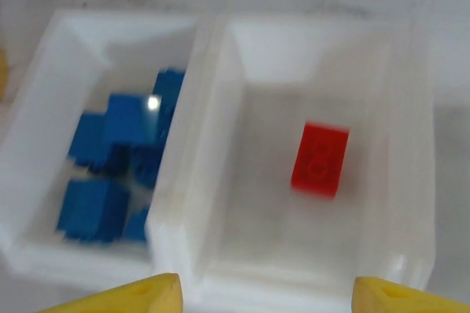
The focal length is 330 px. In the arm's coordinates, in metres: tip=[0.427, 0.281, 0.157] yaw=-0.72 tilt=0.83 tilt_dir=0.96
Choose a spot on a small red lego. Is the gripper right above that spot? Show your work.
Small red lego: at (318, 165)
Where the gripper would land: (288, 297)
Offset right in the image: about 0.022 m
Offset up in the image: about 0.084 m
Image right, in the arm's axes = (cos(yaw), sin(yaw)) = (cos(-0.72), sin(-0.72)) = (0.752, -0.659)
Image up, in the arm's axes = (-sin(yaw), cos(yaw)) = (0.659, 0.752)
Move = offset right * image right + offset up * image up = 0.022 * (0.752, -0.659) + 0.084 * (0.659, 0.752) = (0.072, 0.049) m
Target = tip + move = (0.427, 0.281) + (0.072, 0.049) = (0.499, 0.330) m
Length of the move = sqrt(0.072^2 + 0.049^2) = 0.087 m
Lined up (within 0.02 m)? 0.087 >= 0.02, so no
